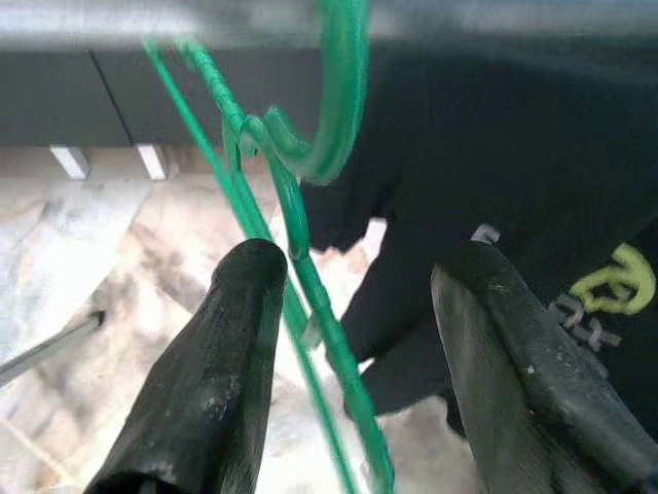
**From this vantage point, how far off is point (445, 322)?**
9.1cm

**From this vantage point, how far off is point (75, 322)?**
82.0cm

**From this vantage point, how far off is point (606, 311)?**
27.4cm

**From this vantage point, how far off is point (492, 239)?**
27.7cm

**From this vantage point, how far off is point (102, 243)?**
90.7cm

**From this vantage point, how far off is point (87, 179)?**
98.6cm

